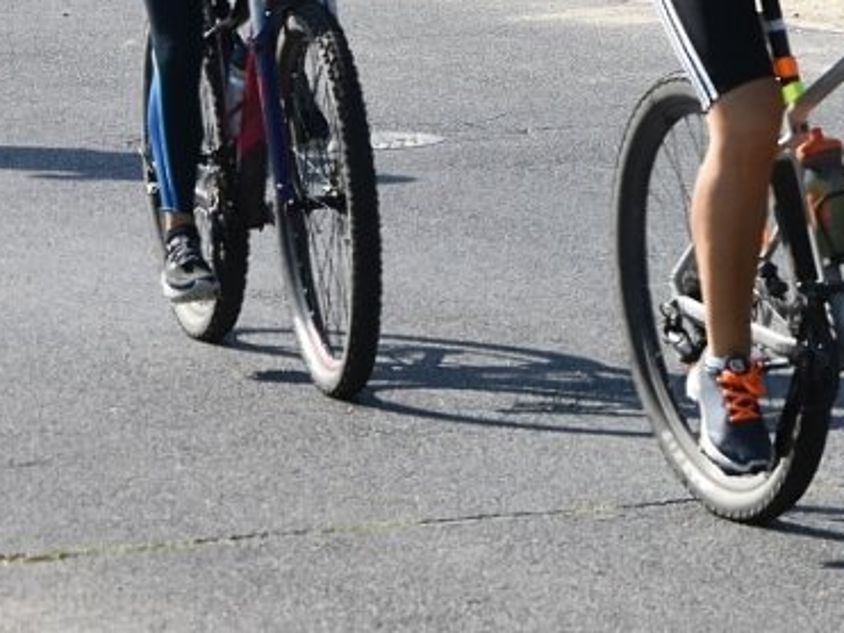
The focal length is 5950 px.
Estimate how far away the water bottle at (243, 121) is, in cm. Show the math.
Edge pixels: (238, 40), (254, 218)
Actual size ≈ 38.8 cm
Size in the image = √((254 - 238)² + (218 - 40)²) = 179 px
Distance = focal length × actual size / size in the image = 5950 × 38.8 / 179 = 1289.7 cm
